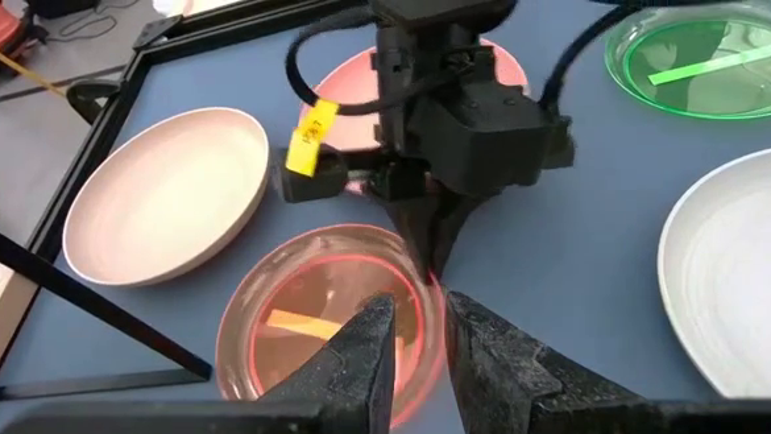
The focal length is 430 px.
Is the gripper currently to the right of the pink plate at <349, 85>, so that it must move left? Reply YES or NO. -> YES
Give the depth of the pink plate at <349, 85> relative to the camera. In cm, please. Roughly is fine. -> 40
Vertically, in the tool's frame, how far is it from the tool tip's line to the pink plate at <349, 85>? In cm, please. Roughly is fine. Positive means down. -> -6
